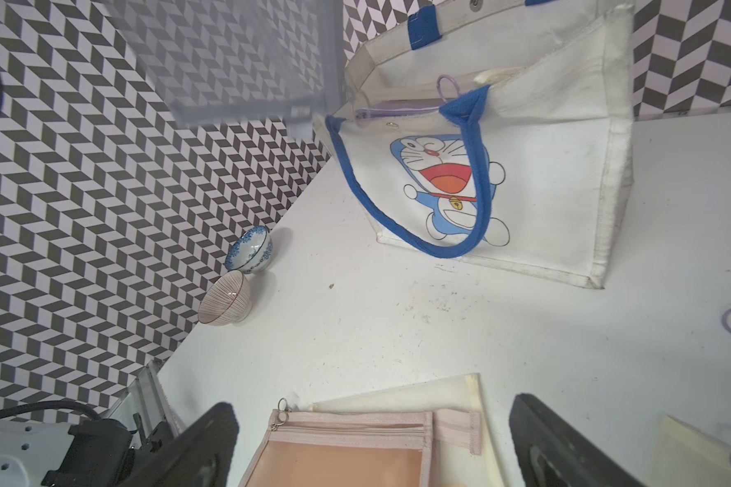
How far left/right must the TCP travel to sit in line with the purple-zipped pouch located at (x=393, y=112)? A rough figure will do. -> 1 in right
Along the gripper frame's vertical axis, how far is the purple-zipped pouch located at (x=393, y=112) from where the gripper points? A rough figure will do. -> 3 in up
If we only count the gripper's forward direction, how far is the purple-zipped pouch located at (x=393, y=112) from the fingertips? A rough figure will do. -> 8 in
